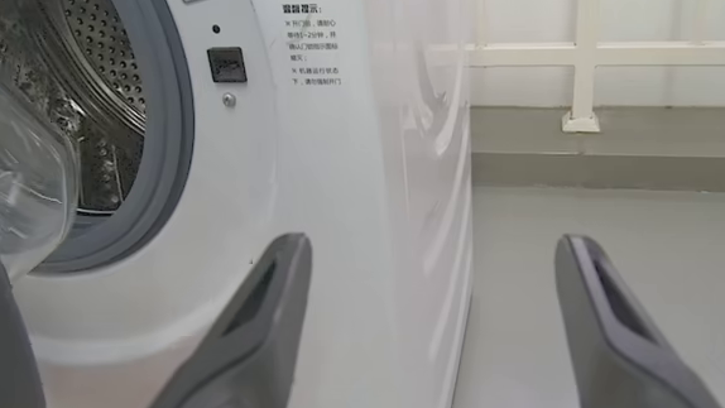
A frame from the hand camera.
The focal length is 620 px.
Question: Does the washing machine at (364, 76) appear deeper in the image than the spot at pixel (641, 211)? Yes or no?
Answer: no

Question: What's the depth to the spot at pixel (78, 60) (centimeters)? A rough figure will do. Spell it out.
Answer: seventy-six centimetres

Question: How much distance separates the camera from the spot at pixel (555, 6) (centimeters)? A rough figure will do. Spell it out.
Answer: one hundred fifteen centimetres

